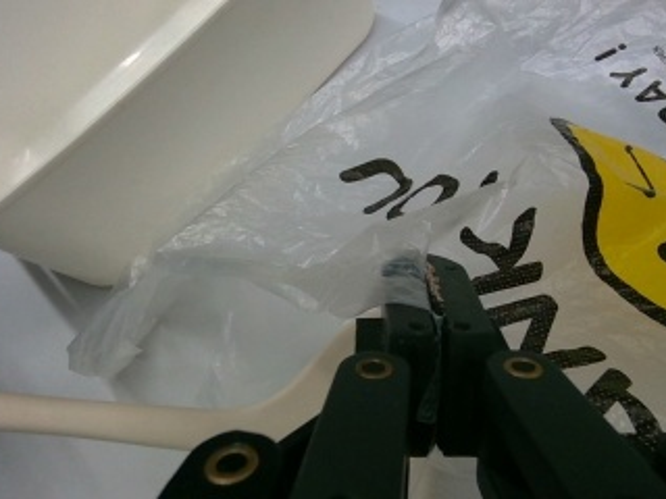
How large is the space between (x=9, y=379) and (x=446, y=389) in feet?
0.95

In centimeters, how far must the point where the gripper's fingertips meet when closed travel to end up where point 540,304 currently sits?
9.3

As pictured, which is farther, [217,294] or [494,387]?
[217,294]

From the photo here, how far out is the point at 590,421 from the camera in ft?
0.18

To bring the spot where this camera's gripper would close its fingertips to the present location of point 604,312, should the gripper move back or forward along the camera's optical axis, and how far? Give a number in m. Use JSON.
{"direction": "forward", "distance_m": 0.057}

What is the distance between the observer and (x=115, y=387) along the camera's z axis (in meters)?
0.25

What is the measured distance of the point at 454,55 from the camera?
0.865 feet

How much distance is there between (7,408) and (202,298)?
102mm

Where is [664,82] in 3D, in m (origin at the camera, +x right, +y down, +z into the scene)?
(0.171, -0.086, 0.216)

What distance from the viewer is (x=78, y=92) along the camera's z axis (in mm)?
379

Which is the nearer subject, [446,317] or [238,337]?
[446,317]

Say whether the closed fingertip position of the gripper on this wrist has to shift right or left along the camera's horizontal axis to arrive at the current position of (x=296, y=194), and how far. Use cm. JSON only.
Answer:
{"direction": "left", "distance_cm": 3.9}

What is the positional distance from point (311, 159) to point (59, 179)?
0.406 feet

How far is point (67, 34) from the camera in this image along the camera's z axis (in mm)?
356

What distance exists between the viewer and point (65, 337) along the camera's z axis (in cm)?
27.8

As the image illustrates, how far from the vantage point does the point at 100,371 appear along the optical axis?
259 millimetres

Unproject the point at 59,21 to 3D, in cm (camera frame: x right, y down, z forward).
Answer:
(-19.9, -16.7, 35.0)

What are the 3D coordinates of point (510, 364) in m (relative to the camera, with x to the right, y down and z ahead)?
(0.028, 0.018, 0.069)

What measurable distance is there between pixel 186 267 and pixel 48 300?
0.330 ft

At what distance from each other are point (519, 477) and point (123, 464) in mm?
226

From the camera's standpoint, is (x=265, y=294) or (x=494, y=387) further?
(x=265, y=294)

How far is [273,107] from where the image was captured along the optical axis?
27.8cm

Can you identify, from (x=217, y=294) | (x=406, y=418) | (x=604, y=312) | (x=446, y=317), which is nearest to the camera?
(x=406, y=418)

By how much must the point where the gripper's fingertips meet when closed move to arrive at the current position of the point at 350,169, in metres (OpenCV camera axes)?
(-0.009, -0.052, 0.147)

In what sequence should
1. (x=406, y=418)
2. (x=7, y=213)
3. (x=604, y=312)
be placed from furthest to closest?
1. (x=7, y=213)
2. (x=604, y=312)
3. (x=406, y=418)

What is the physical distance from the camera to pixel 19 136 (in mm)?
364

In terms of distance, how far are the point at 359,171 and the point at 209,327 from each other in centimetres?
11.8
